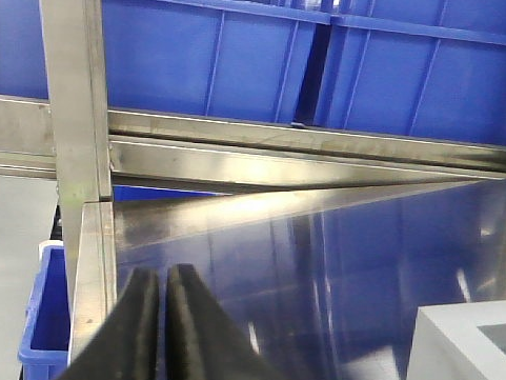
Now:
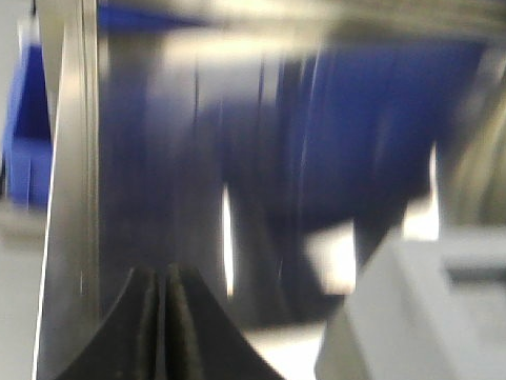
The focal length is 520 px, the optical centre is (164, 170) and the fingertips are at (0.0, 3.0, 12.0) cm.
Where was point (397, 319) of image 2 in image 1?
out of view
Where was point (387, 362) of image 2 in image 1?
out of view
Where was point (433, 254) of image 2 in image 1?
[468, 320]
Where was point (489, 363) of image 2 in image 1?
out of view
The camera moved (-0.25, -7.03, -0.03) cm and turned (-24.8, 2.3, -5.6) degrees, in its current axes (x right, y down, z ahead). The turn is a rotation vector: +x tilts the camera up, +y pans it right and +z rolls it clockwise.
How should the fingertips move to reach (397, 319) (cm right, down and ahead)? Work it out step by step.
Same point in image 1: out of view, so can't triangulate
Depth by eye: about 28.3 cm
Right of the camera: about 12.5 cm
Down from the camera: about 8.0 cm
Offset = (right, down, depth) - fingertips = (12.5, 8.0, 28.3) - (0.0, 3.0, 12.0) = (12.5, 5.0, 16.3) cm
Would the fingertips close on that exact spot? no
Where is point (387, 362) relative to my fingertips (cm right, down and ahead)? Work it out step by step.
Same point in image 1: out of view, so can't triangulate
Depth by eye: about 29.1 cm
Right of the camera: about 12.3 cm
Down from the camera: about 10.7 cm
Offset = (right, down, depth) - fingertips = (12.3, 10.7, 29.1) - (0.0, 3.0, 12.0) = (12.3, 7.7, 17.1) cm
Would the fingertips close on that exact spot? no
